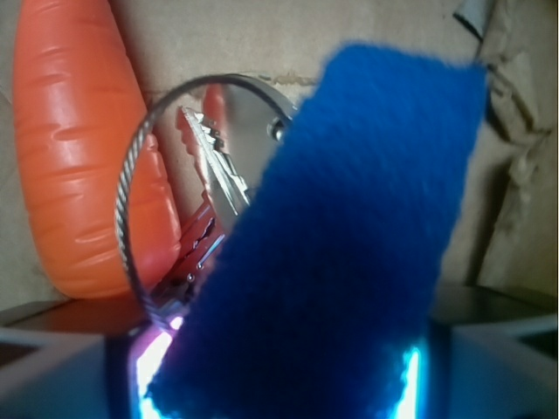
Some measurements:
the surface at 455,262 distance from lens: 65 millimetres
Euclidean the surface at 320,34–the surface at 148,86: 40 millimetres
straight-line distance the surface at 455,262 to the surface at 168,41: 83 millimetres
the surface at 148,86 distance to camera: 64 millimetres
